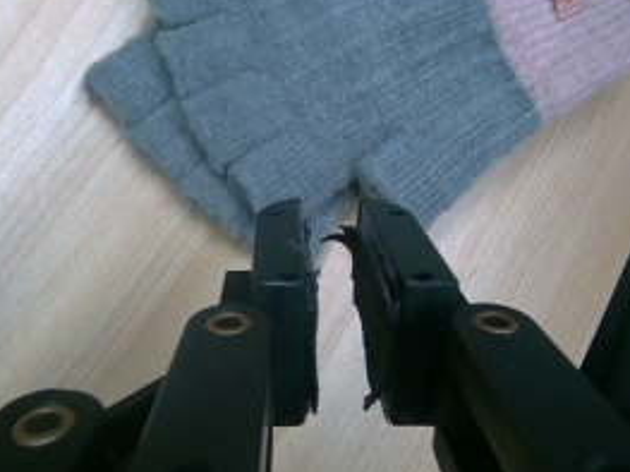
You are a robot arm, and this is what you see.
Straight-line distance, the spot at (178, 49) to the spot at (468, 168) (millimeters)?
102

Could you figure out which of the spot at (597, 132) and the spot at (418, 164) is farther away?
spot at (597, 132)

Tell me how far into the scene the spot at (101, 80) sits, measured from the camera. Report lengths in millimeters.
161

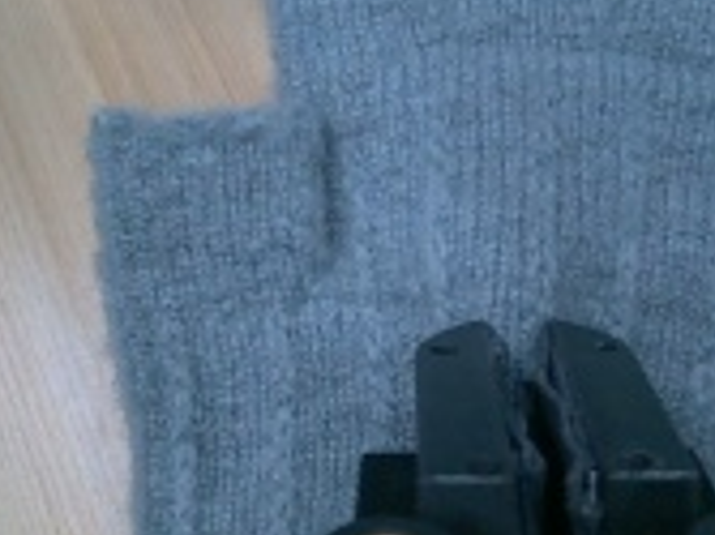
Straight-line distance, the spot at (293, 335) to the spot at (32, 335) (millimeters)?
136

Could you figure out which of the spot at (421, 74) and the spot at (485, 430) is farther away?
spot at (421, 74)

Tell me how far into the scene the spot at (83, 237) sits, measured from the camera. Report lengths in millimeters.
223

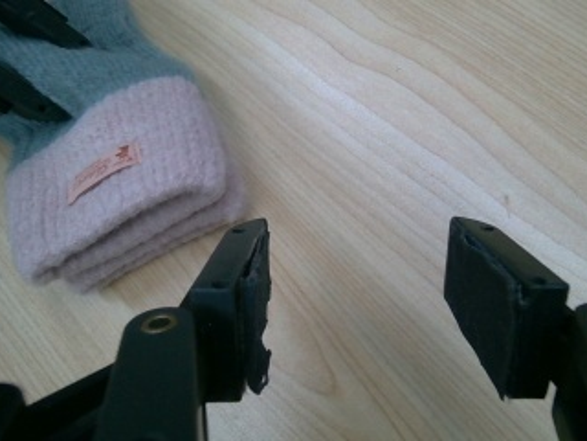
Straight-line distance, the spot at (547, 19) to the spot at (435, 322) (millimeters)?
152

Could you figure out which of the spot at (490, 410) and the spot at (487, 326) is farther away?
spot at (490, 410)

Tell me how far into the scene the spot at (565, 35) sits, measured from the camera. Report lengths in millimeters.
175

